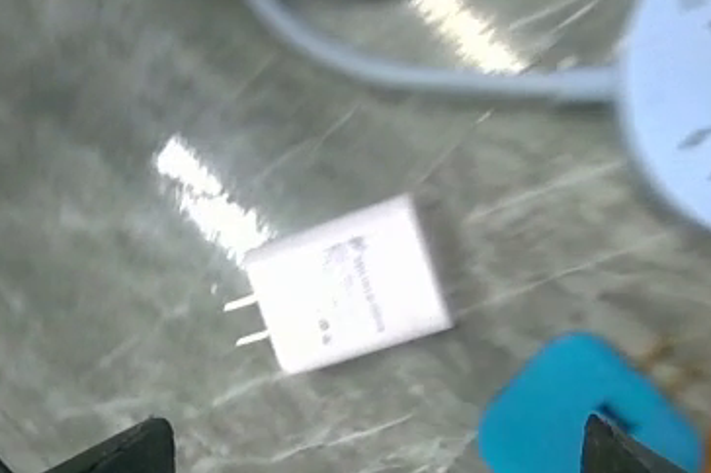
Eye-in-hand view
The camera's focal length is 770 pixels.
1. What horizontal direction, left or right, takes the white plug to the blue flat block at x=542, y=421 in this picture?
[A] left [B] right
B
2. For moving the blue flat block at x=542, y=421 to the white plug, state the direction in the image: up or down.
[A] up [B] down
A
